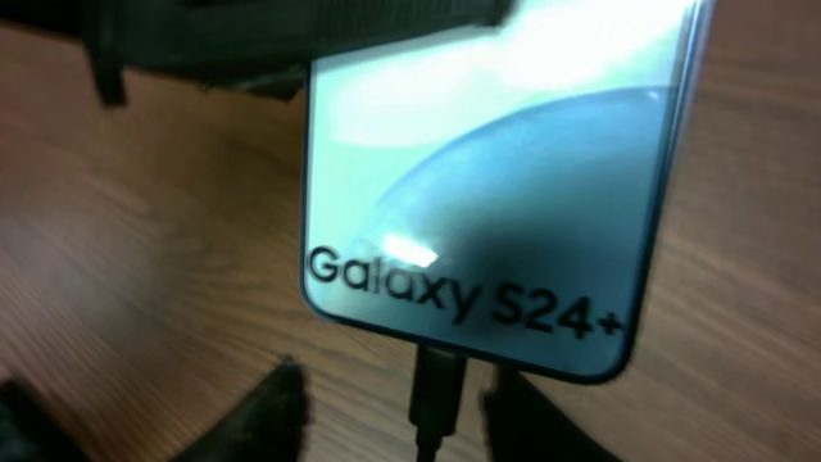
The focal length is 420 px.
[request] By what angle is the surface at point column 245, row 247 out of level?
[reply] About 0°.
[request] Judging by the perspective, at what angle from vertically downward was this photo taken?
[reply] About 17°.
